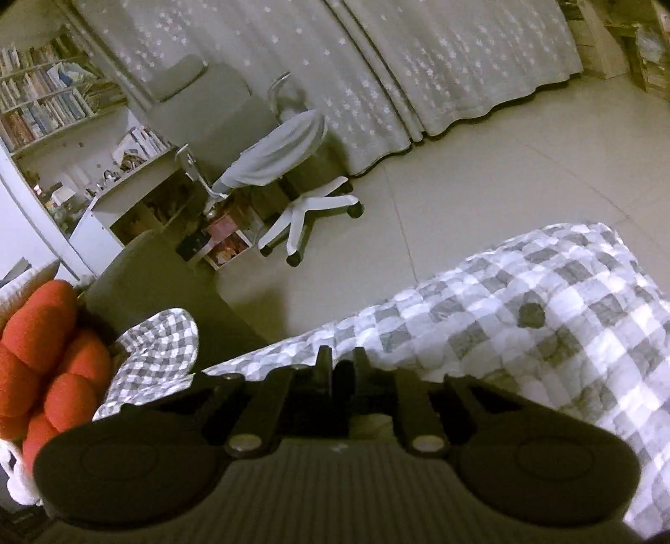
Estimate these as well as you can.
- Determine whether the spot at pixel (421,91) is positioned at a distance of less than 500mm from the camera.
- Nope
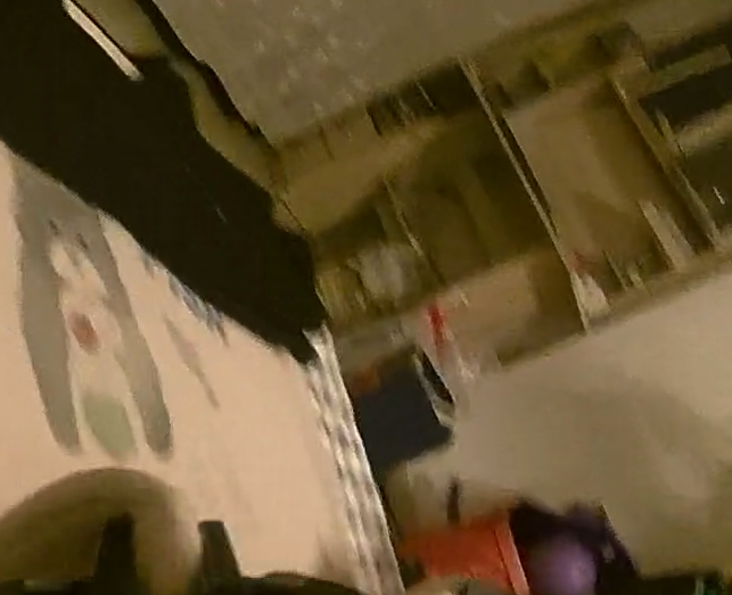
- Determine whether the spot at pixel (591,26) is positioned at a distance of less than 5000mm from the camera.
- Yep
